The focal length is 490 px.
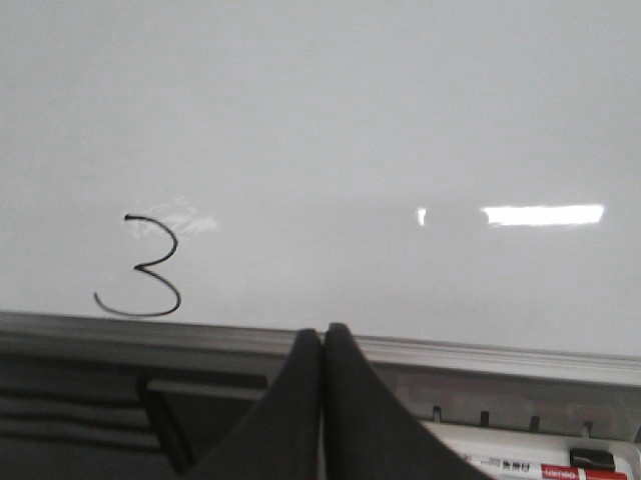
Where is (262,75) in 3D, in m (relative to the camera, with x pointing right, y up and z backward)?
(-0.044, 0.111, -0.352)

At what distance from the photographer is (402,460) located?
6.4cm

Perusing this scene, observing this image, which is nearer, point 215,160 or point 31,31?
point 215,160

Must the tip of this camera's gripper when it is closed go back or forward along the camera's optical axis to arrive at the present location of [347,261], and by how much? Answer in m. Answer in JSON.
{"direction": "forward", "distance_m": 0.229}

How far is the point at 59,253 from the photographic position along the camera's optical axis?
0.411 meters

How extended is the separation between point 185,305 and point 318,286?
0.110 metres

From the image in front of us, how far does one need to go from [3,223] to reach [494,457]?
46.4 centimetres

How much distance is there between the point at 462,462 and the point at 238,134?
1.062 feet

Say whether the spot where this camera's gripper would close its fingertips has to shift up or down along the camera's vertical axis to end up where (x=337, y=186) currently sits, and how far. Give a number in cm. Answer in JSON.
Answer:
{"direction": "up", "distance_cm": 6.2}

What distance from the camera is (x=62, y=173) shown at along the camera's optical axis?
15.98 inches

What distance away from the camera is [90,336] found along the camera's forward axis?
0.403 meters

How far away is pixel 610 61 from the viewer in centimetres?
29.3

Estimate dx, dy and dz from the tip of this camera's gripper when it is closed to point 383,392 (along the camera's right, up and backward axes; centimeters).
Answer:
(0.9, 0.4, 3.3)

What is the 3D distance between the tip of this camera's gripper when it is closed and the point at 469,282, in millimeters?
229

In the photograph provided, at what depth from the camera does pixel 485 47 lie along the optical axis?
0.311 meters

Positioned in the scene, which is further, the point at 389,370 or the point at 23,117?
the point at 23,117

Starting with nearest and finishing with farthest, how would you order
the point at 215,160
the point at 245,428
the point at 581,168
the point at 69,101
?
the point at 245,428
the point at 581,168
the point at 215,160
the point at 69,101

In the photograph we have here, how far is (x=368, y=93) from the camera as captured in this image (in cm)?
33.3

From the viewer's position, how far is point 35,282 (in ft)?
1.375

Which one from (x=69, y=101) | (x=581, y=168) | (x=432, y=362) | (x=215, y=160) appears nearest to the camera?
(x=581, y=168)

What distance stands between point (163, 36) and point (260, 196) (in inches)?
5.59

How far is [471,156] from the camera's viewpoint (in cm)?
31.9

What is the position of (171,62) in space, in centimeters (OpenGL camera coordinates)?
(-11.5, 12.6, -37.1)

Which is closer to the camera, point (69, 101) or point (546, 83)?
point (546, 83)

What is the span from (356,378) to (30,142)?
422 mm

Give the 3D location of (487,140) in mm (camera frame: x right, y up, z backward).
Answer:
(104, 57, -315)
